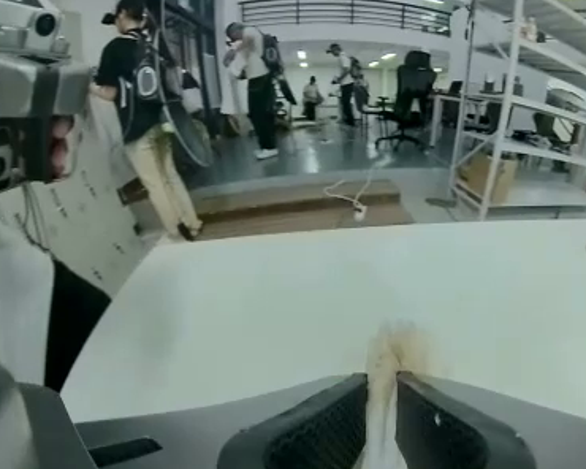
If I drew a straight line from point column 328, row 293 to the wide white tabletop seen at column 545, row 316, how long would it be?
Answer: 15.9 cm
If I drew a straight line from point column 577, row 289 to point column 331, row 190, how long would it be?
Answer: 191.8 cm
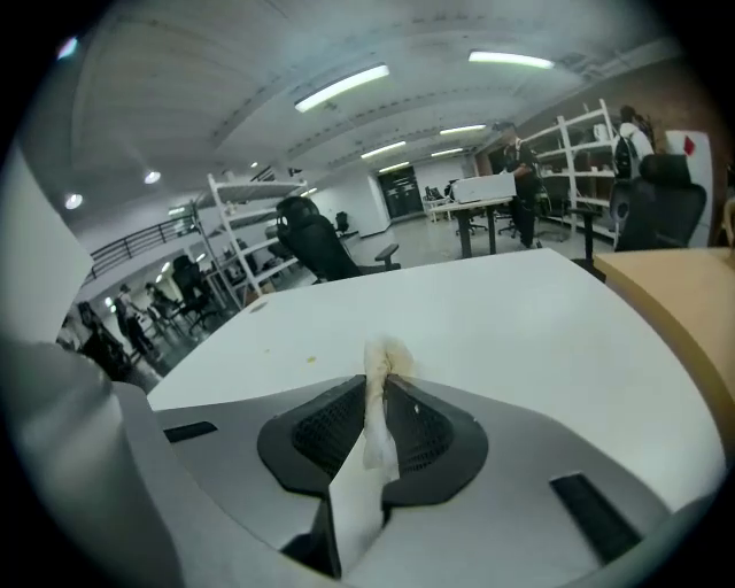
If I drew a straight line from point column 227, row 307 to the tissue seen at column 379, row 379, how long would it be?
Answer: 380.4 cm
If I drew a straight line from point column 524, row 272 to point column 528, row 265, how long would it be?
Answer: 2.9 cm
